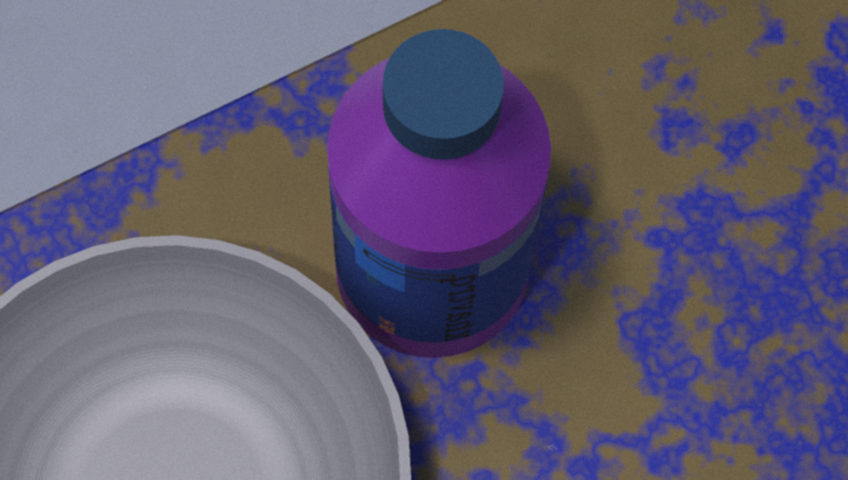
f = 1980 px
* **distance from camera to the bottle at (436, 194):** 50.7 centimetres
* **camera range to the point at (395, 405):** 55.5 centimetres
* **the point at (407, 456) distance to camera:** 55.0 centimetres
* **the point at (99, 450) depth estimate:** 58.5 centimetres
